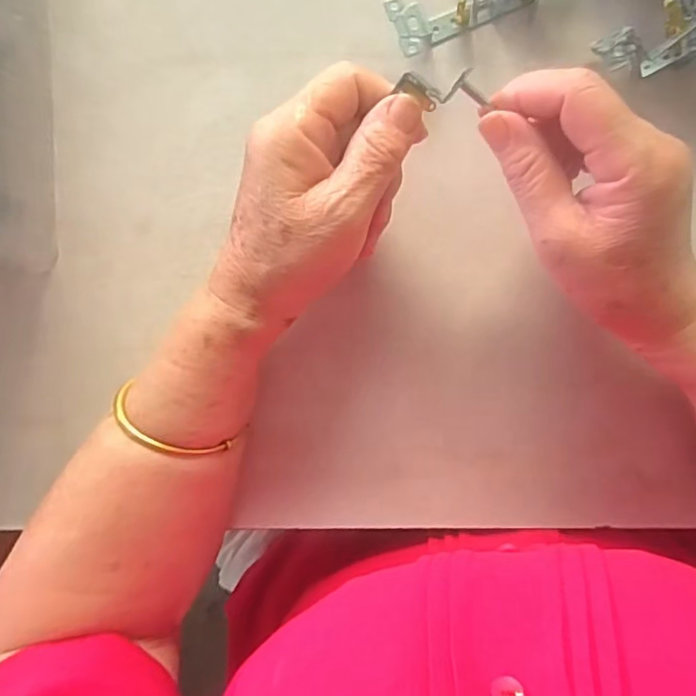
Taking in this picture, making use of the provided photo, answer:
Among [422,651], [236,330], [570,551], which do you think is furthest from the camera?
[236,330]

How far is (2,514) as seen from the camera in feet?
1.291

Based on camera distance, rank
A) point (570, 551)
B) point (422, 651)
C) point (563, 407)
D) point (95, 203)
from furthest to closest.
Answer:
1. point (95, 203)
2. point (563, 407)
3. point (570, 551)
4. point (422, 651)

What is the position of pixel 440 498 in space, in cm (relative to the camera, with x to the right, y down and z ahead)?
(6.0, 9.1, 35.2)

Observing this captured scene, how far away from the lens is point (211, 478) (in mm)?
327

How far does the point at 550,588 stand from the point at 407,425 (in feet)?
0.452

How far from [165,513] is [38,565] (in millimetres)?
62

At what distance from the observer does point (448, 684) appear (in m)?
0.208

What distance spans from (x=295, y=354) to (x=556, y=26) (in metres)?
0.247

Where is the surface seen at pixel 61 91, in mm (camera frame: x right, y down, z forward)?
(-165, -154, 364)

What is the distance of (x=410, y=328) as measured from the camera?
34.4 cm

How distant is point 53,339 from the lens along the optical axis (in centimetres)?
38.3

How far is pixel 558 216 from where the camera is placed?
23.5cm

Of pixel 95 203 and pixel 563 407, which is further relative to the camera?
pixel 95 203

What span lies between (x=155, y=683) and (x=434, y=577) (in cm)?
16.6

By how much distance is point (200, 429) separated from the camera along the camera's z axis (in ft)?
1.007

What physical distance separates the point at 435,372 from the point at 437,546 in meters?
0.106

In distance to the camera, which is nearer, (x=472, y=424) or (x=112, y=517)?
(x=112, y=517)

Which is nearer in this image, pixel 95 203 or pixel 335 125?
pixel 335 125

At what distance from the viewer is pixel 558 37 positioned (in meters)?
0.309

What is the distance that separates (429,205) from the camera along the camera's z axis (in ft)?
1.104

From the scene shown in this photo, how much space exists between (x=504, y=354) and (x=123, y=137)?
0.259 m

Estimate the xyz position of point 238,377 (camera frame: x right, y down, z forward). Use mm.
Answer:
(-51, 13, 302)
